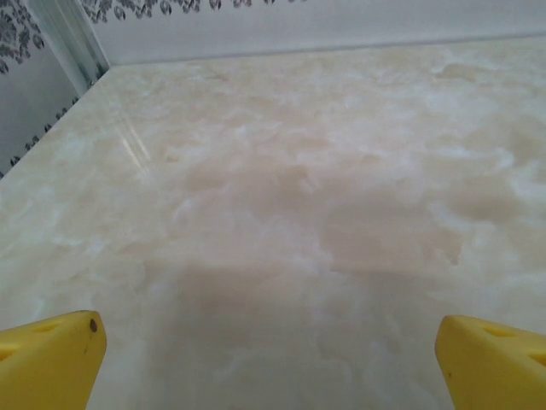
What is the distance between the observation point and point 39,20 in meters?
0.372

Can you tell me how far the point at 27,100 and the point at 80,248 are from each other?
0.262 meters

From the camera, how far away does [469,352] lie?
80 millimetres

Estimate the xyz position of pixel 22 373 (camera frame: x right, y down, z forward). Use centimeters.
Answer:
(-4.8, 3.2, 6.5)

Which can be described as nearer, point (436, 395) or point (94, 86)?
point (436, 395)

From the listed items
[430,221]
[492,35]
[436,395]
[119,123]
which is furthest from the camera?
[492,35]

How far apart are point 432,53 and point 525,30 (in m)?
0.107

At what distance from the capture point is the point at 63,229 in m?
0.221

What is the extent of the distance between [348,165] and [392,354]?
0.121 m

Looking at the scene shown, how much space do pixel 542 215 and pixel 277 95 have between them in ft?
0.679

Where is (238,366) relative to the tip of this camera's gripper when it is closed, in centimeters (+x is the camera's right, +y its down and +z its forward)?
(-1.3, 3.5, 5.2)

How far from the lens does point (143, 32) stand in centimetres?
40.0

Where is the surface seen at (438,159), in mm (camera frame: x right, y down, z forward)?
(109, -31, 212)

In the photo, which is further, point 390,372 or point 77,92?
point 77,92

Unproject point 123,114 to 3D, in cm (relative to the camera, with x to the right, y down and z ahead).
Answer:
(-13.5, -8.7, 31.2)

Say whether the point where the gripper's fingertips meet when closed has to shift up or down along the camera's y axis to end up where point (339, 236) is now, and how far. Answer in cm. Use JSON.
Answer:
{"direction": "up", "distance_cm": 1.9}

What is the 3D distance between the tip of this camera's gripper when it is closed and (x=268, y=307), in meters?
0.070

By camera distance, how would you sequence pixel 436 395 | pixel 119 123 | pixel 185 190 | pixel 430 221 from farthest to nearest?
pixel 119 123
pixel 185 190
pixel 430 221
pixel 436 395

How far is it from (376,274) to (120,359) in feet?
0.422

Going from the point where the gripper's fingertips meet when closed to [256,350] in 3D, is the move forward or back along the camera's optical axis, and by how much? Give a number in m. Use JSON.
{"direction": "forward", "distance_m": 0.055}

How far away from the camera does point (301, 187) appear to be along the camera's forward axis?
214 mm

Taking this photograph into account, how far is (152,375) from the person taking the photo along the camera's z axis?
0.149 m

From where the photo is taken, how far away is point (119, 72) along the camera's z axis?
0.380 m

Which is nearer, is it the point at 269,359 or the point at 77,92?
the point at 269,359

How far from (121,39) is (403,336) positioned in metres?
0.444

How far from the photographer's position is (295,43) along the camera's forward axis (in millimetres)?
373

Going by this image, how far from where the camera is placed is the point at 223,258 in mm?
185
